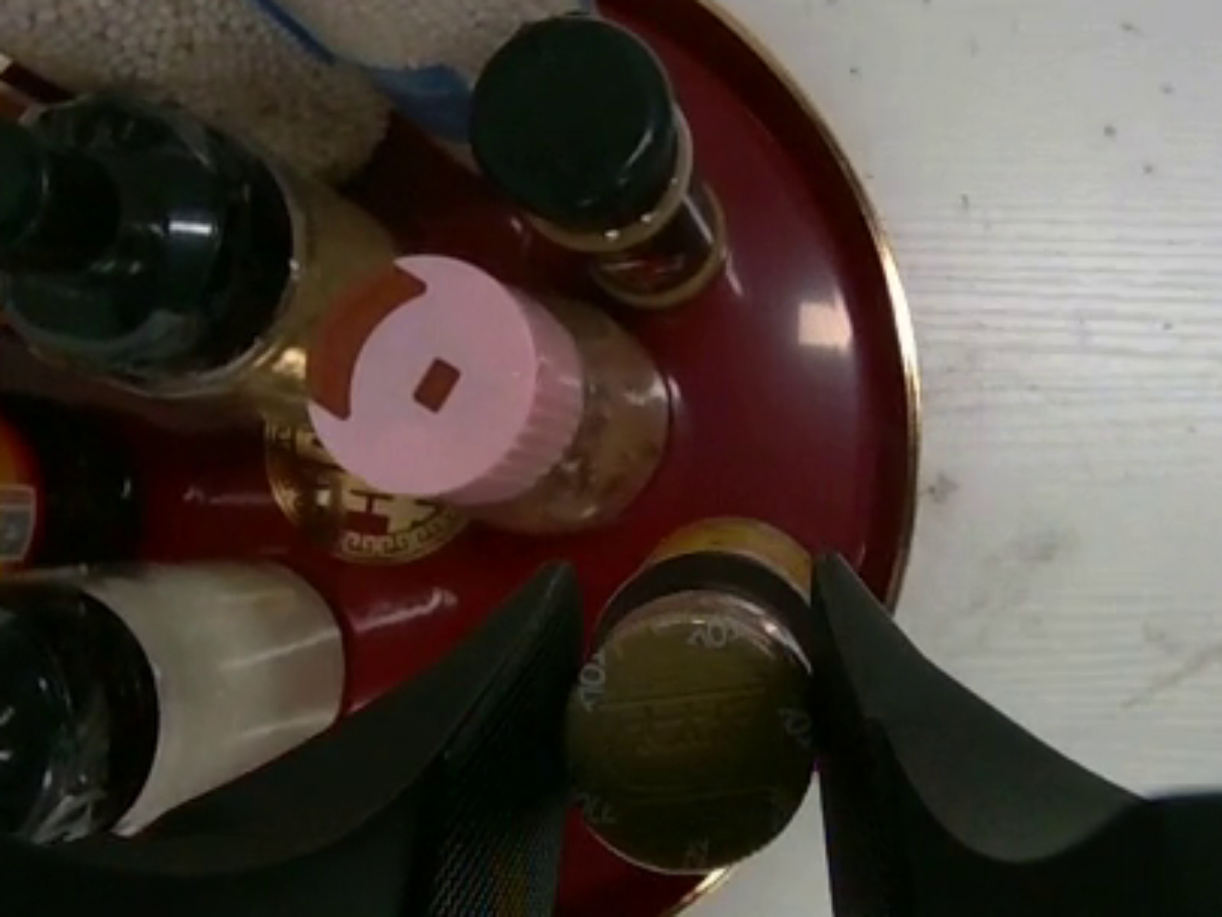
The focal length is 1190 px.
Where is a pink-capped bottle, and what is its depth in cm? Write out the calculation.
Location: (482, 397)
Opposite edges: (453, 504), (523, 295)
Apparent size = sqrt((523 - 453)^2 + (504 - 295)^2) = 220 px
Actual size: about 4.2 cm
Distance from the camera = focal length * actual size / apparent size = 1190 * 4.2 / 220 = 22.7 cm
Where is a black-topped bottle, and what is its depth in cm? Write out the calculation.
Location: (585, 140)
Opposite edges: (537, 227), (676, 101)
Apparent size = sqrt((676 - 537)^2 + (227 - 101)^2) = 188 px
Actual size: about 3.7 cm
Distance from the camera = focal length * actual size / apparent size = 1190 * 3.7 / 188 = 23.4 cm
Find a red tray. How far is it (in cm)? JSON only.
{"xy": [793, 367], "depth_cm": 32.8}
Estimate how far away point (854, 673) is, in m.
0.104
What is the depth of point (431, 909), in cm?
7.7
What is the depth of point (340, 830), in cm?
6.9
